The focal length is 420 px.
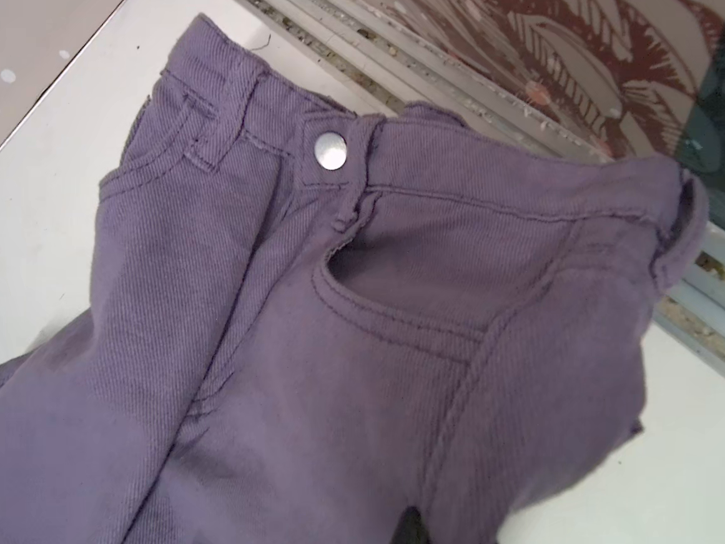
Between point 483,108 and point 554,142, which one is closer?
point 554,142

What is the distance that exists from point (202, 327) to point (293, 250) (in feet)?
0.155

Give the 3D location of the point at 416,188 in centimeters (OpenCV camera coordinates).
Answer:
(2.3, -3.1, 17.0)

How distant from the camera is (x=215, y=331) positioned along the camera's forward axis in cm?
18.9

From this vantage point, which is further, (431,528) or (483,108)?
(483,108)

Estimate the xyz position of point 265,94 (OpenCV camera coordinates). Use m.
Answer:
(-0.040, -0.073, 0.201)

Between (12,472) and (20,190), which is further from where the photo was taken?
(20,190)

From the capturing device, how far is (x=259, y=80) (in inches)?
7.94

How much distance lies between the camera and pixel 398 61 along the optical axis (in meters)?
0.322

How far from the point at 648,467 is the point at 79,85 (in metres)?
0.452

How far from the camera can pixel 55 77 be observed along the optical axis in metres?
0.429

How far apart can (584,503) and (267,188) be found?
0.598ft

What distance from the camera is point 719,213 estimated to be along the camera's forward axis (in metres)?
0.188

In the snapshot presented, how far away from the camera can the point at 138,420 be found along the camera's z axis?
0.187 meters

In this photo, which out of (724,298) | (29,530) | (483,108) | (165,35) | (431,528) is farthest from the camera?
(165,35)

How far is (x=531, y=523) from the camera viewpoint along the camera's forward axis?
16.1 cm

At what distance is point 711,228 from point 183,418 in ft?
0.895

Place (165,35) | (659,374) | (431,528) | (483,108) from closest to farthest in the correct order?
(431,528)
(659,374)
(483,108)
(165,35)

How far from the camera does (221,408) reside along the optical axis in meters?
0.184

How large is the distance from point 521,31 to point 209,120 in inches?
6.00

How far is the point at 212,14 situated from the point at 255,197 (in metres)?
0.211

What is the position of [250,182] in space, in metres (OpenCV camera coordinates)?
(-0.046, -0.036, 0.198)

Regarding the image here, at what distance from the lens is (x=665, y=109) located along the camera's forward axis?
0.532 feet
